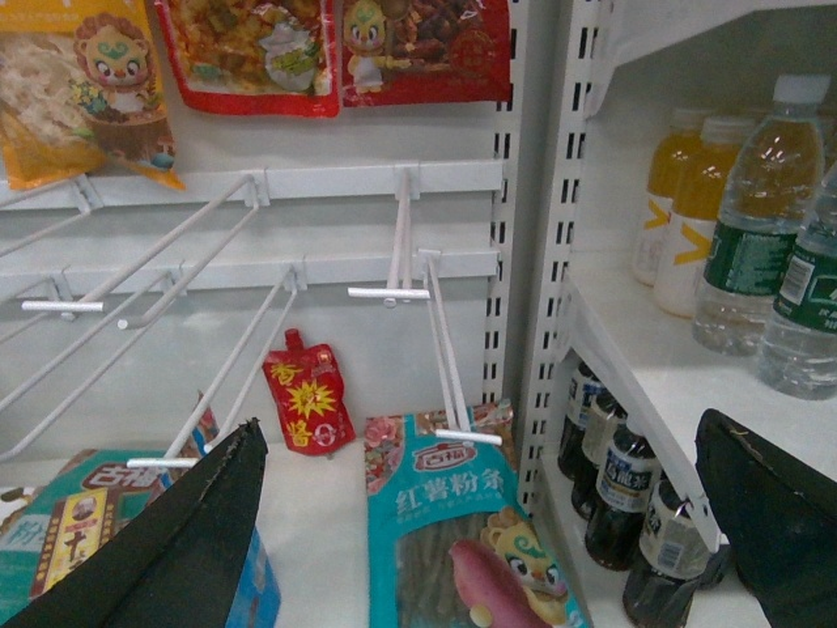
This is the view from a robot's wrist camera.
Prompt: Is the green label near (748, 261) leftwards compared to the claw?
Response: no

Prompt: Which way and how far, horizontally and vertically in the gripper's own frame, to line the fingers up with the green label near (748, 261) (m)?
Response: 0.241 m right, then 0.097 m down

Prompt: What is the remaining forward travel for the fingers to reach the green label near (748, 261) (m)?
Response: 0.306 m

